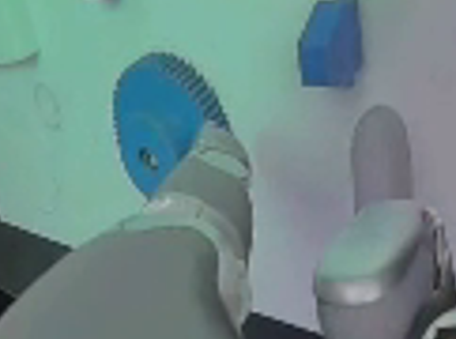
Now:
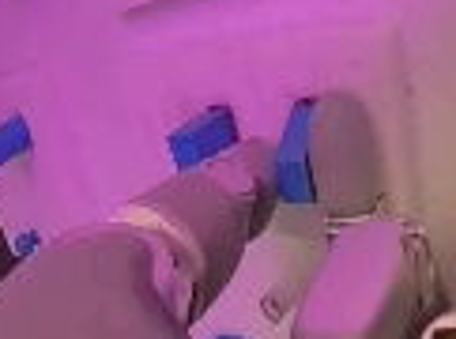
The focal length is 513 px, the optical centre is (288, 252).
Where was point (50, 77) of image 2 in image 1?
out of view
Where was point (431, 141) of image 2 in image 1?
out of view
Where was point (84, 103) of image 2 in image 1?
out of view
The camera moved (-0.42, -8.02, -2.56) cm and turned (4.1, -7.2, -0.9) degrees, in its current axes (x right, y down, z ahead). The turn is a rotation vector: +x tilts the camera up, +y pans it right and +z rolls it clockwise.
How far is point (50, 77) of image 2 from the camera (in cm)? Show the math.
In image 1: out of view, so can't triangulate
Estimated depth ~ 22.6 cm
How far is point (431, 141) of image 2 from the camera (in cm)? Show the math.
In image 1: out of view, so can't triangulate
Estimated depth ~ 12.8 cm
